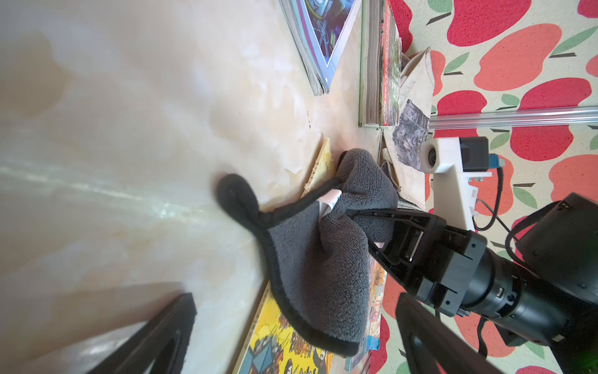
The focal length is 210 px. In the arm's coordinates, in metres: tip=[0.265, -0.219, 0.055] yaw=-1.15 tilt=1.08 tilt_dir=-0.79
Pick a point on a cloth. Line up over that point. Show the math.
Cloth: pixel (296, 243)
Spot straight below the gripper: (228, 274)
Error right in the image ≈ 0.052 m
Error up in the image ≈ 0.000 m
Image right, in the arm's axes = (cos(yaw), sin(yaw)) = (cos(-1.15), sin(-1.15)) = (0.408, -0.913)
Image up, in the arm's axes = (-sin(yaw), cos(yaw)) = (0.913, 0.408)
Move = error right × image right + error up × image up = 0.052 × (0.408, -0.913) + 0.000 × (0.913, 0.408) = (0.021, -0.047) m
Goal = tip + move = (0.265, -0.219) + (0.021, -0.047) = (0.286, -0.266) m
Length of the move = √(0.021² + (-0.047)²) = 0.051 m
Lined up before the move (within 0.02 m)? 0.051 ≥ 0.02, so no
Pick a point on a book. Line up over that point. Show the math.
Book: pixel (320, 21)
Spot straight below the gripper: (228, 274)
Error right in the image ≈ 0.102 m
Error up in the image ≈ 0.164 m
Image right, in the arm's axes = (cos(yaw), sin(yaw)) = (cos(-1.15), sin(-1.15)) = (0.408, -0.913)
Image up, in the arm's axes = (-sin(yaw), cos(yaw)) = (0.913, 0.408)
Move = error right × image right + error up × image up = 0.102 × (0.408, -0.913) + 0.164 × (0.913, 0.408) = (0.191, -0.026) m
Goal = tip + move = (0.265, -0.219) + (0.191, -0.026) = (0.456, -0.245) m
Length of the move = √(0.191² + (-0.026)²) = 0.193 m
Lined up before the move (within 0.02 m)? 0.193 ≥ 0.02, so no
